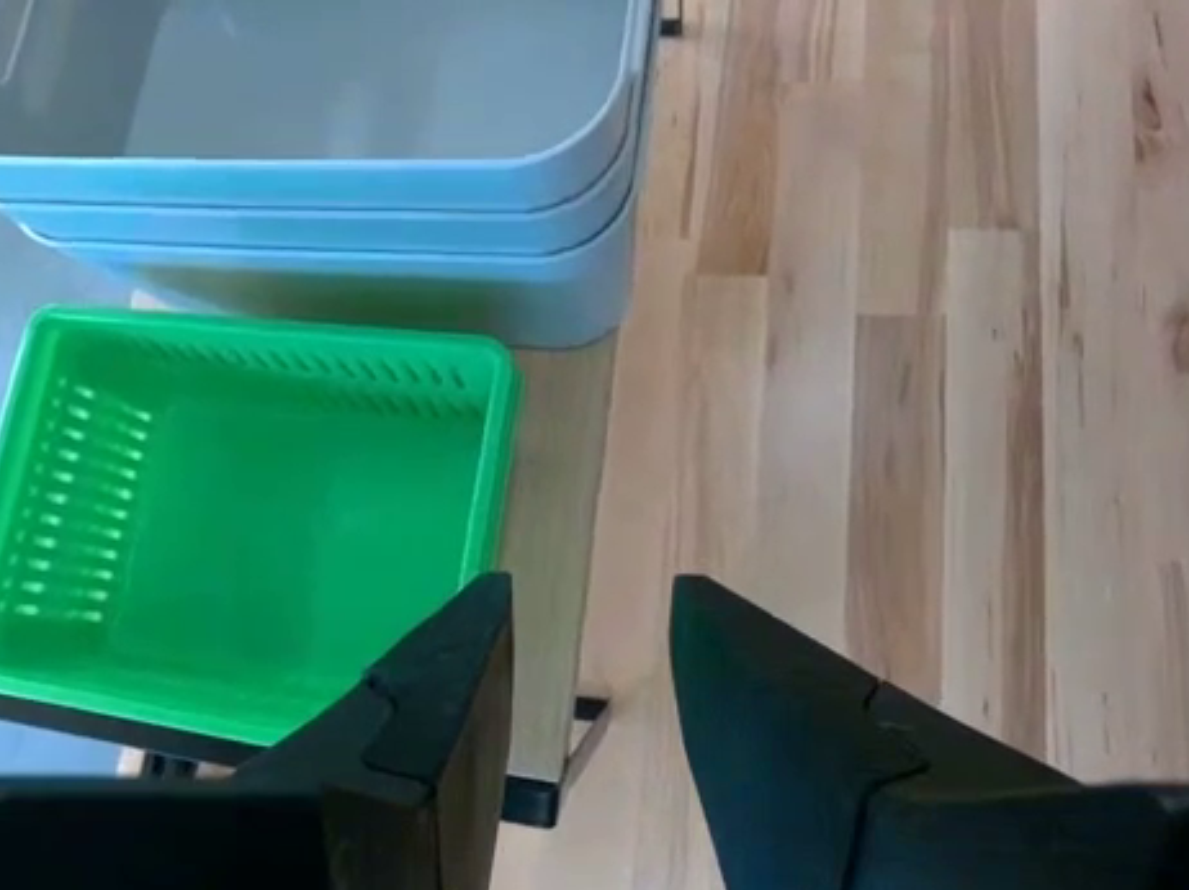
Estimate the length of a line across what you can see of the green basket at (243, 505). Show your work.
Physical size ≈ 11.7 cm
Edge pixels: (197, 732), (256, 322)
Size in the image = √((256 - 197)² + (732 - 322)²) = 414 px
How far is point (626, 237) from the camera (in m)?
0.239
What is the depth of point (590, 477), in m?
0.285
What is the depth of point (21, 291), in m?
1.535
